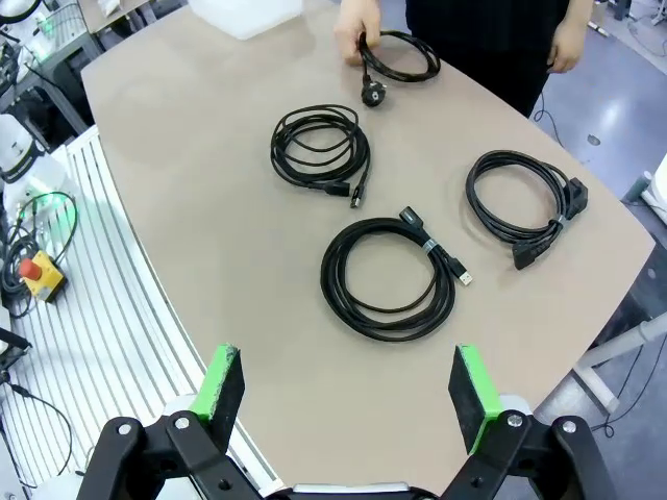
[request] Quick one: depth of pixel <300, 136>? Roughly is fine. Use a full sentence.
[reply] The image puts pixel <300, 136> at a depth of 55 cm.
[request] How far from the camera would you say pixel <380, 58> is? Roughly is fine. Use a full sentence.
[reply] From the viewpoint of this photo, pixel <380, 58> is 62 cm away.
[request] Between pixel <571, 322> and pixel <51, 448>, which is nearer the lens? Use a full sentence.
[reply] Comparing how far pixel <51, 448> and pixel <571, 322> are from the camera, the nearer is pixel <571, 322>.
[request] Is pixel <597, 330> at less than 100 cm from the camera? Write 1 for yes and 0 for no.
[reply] 1
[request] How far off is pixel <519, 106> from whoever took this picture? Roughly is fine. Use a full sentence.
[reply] Pixel <519, 106> has a depth from the camera of 76 cm.
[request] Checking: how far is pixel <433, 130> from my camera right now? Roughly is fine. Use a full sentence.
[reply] The distance between the lens and pixel <433, 130> is 54 cm.
